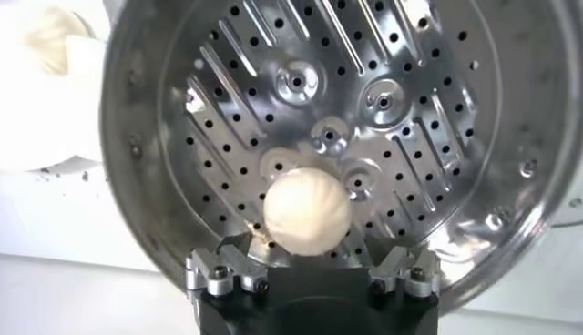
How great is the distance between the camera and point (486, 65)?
23.1cm

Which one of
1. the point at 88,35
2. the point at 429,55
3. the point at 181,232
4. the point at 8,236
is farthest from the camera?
the point at 8,236

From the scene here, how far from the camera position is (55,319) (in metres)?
0.38

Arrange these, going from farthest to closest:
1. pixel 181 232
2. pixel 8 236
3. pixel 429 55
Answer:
1. pixel 8 236
2. pixel 181 232
3. pixel 429 55

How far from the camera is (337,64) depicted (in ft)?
0.77

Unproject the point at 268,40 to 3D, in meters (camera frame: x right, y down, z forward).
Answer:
(-0.020, -0.098, 0.227)

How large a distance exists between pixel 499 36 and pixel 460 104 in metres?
0.05

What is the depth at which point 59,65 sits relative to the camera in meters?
0.36

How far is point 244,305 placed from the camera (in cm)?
13.5

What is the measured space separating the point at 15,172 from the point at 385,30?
0.52 meters

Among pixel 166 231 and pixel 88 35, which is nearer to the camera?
pixel 166 231

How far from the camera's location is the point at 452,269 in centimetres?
23.8

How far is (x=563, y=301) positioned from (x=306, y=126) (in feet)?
1.95

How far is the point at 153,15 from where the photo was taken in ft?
0.57

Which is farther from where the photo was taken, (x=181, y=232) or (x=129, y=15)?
(x=181, y=232)

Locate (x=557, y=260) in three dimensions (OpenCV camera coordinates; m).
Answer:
(0.430, 0.150, 0.484)

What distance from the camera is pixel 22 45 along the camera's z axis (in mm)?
354

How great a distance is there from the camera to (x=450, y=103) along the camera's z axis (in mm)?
244

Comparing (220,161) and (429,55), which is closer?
(429,55)

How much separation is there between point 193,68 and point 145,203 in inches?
4.31

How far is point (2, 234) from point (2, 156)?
0.15 meters

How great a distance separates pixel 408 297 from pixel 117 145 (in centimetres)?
19.1

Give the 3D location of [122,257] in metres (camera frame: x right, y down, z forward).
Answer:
(-0.274, 0.140, 0.471)
